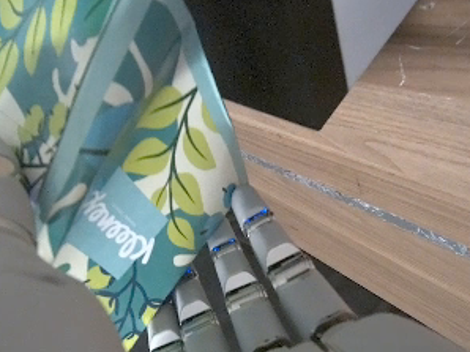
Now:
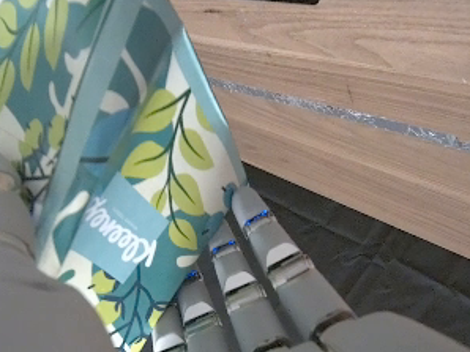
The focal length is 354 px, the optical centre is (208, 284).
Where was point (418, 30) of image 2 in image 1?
[432, 147]
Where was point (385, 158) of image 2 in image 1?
[393, 249]
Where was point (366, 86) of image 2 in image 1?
[376, 183]
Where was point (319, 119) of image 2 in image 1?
[328, 200]
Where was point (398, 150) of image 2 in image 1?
[407, 245]
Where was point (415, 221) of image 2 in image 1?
[422, 311]
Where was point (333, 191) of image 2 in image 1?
[340, 265]
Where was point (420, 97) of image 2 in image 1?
[431, 205]
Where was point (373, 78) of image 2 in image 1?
[383, 178]
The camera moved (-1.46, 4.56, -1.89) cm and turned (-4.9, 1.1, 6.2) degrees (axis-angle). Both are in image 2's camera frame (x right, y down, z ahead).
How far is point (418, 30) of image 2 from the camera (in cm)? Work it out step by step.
Same point in image 1: (432, 147)
Lens distortion: small, but non-square pixels can throw off triangulation
Depth ≈ 25.5 cm
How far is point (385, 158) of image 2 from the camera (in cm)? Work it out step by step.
Same point in image 1: (393, 249)
Lens distortion: small, but non-square pixels can throw off triangulation
Depth ≈ 43.4 cm
